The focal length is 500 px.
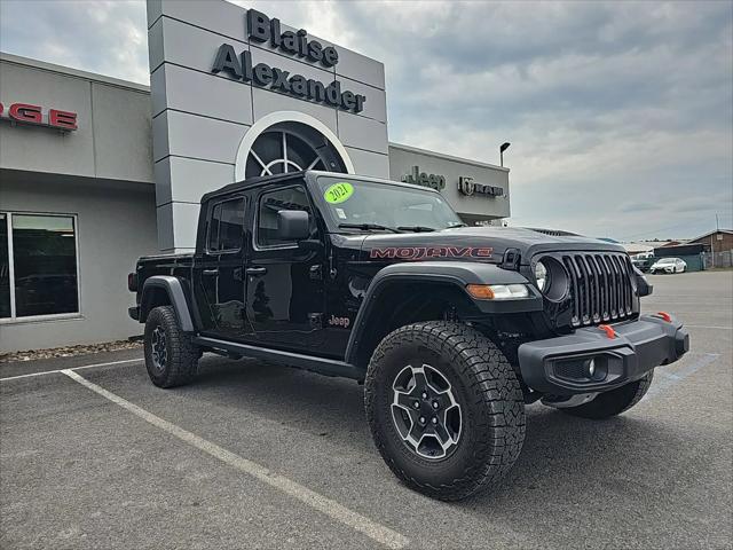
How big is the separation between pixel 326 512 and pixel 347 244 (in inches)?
66.1

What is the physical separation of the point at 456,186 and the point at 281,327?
1330 centimetres

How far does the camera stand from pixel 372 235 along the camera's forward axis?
3.45m

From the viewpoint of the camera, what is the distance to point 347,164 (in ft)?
36.4

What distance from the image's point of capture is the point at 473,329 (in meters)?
2.81

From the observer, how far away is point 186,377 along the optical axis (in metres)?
5.32

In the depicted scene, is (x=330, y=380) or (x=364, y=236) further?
(x=330, y=380)

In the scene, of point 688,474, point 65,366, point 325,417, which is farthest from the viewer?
point 65,366

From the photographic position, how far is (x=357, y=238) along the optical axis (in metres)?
3.46

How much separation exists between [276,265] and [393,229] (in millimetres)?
979

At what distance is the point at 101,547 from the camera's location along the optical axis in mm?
2346

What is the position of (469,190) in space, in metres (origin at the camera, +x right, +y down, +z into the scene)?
(3.38, -2.77, 16.55)

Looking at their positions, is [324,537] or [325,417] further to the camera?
[325,417]

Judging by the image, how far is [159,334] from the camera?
5.43 metres

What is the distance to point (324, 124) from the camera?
10977mm

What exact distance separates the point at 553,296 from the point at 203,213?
367 cm

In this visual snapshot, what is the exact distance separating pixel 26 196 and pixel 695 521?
1001cm

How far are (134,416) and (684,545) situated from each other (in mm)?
4099

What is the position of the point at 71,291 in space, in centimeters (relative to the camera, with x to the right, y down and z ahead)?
(-546, 31, 929)

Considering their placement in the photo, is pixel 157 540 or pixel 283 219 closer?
pixel 157 540

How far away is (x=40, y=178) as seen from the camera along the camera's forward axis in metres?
8.32

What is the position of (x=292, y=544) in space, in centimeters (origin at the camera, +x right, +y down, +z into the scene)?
(-34, 125, 233)

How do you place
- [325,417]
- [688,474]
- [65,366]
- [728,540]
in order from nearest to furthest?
[728,540] < [688,474] < [325,417] < [65,366]
